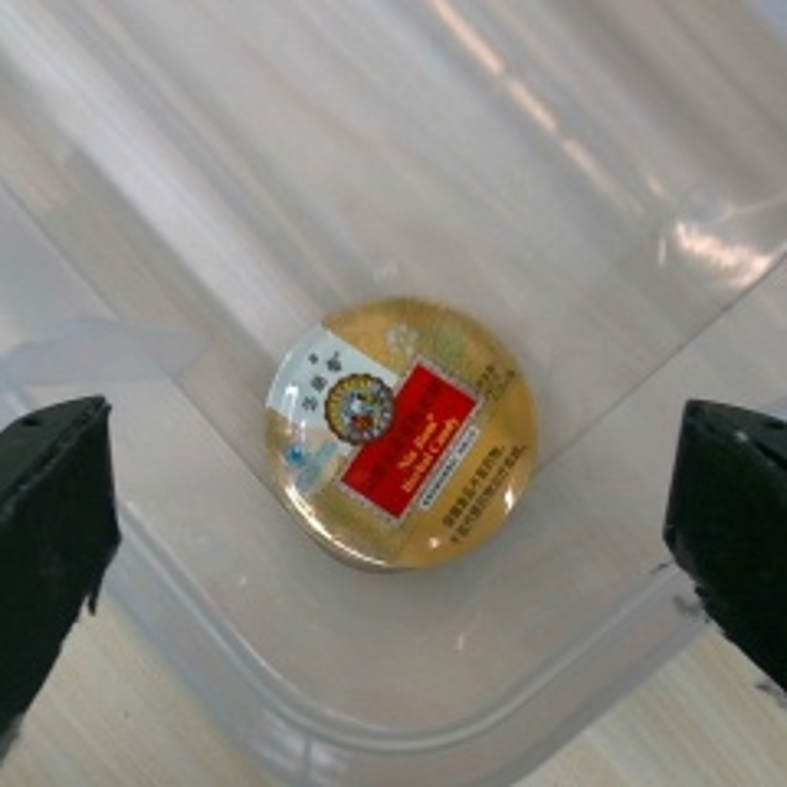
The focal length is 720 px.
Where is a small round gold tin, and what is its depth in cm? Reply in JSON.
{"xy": [401, 431], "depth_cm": 17.9}
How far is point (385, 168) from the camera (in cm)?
20.6
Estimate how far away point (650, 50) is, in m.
0.20
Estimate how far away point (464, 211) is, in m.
0.20
